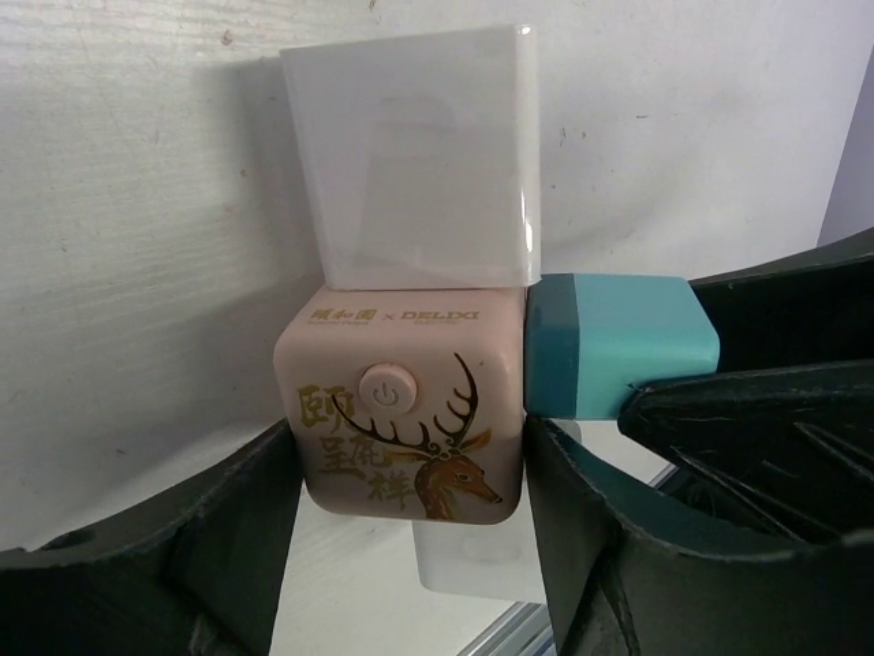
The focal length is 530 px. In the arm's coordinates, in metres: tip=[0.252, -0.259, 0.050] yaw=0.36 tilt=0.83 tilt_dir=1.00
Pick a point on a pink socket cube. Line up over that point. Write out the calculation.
Pink socket cube: pixel (396, 439)
Spot straight below the gripper: (416, 420)
Error right in the picture ≈ -0.017 m
Error up in the picture ≈ 0.009 m (measured in the arm's xy plane; from this camera angle, the point appears below the landing spot)
Picture right, in the arm's axes = (cos(yaw), sin(yaw)) = (cos(0.36), sin(0.36)) = (0.936, 0.352)
Picture up, in the arm's axes = (-sin(yaw), cos(yaw)) = (-0.352, 0.936)
Move = error right × picture right + error up × picture up = -0.017 × (0.936, 0.352) + 0.009 × (-0.352, 0.936) = (-0.019, 0.002) m
Target = tip + move = (0.252, -0.259) + (-0.019, 0.002) = (0.233, -0.257) m
Distance to move = √((-0.019)² + 0.002²) = 0.019 m
Lined up before the move (within 0.02 m)? 0.019 < 0.02, so yes
